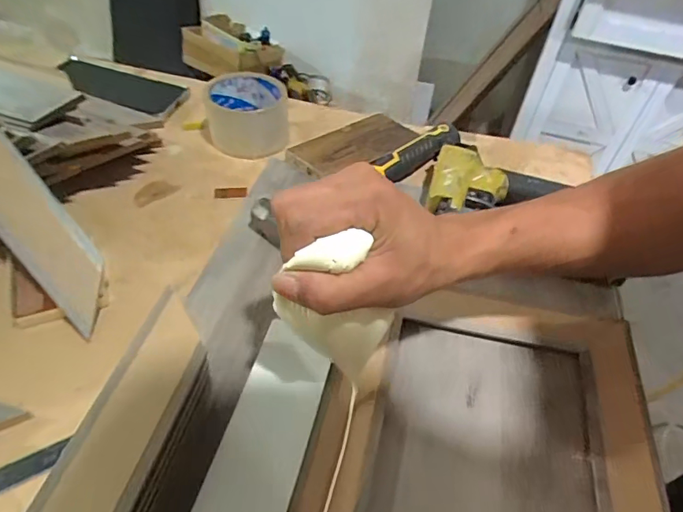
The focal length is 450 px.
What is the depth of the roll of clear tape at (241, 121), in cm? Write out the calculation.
Opposite edges: (246, 72), (246, 159)
Actual span ≈ 10.2 cm
Apparent span = 159 - 72 = 87 px
Depth = focal length · actual span / apparent span = 450 · 10.2 / 87 = 52.8 cm
